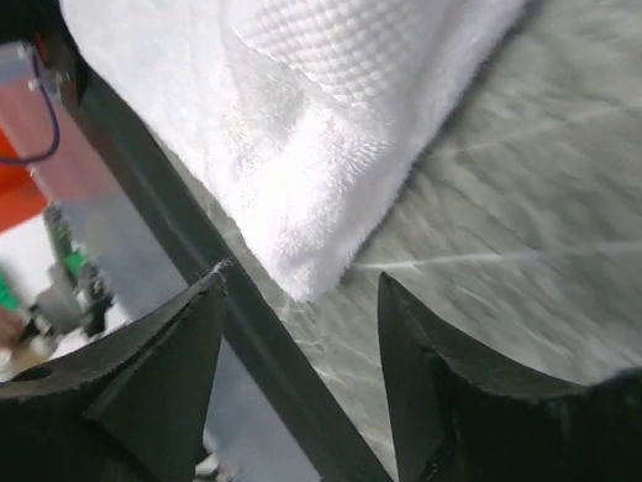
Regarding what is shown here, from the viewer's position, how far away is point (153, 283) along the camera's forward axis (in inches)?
21.82

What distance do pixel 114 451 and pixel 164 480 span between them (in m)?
0.027

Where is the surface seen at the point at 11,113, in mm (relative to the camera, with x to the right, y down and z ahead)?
(-500, -206, 766)

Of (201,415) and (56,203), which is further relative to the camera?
(56,203)

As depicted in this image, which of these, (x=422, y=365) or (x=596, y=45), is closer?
(x=422, y=365)

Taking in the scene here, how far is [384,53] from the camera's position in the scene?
135mm

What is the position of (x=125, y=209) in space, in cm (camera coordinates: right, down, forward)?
(-20.3, -3.3, 49.8)

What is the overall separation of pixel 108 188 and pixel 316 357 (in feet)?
1.046

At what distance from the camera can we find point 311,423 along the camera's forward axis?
0.382m

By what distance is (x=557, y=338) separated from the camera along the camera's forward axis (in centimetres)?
17.0

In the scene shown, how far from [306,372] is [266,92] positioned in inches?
9.11

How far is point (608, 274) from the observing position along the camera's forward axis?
145 mm

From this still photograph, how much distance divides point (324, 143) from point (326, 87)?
0.074 feet

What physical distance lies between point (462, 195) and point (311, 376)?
0.708 feet

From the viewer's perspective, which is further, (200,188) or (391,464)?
(200,188)

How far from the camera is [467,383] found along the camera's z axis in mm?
71

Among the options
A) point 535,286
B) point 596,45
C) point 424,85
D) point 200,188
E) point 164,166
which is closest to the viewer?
point 596,45

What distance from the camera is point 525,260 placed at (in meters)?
0.165

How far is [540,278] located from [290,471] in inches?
16.29

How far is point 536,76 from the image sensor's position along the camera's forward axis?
0.133 meters

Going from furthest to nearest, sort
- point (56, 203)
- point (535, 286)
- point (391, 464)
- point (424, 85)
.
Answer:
point (56, 203)
point (391, 464)
point (535, 286)
point (424, 85)

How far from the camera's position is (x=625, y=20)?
0.367ft

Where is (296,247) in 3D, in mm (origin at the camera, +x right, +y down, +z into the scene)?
(-11, 3, 211)
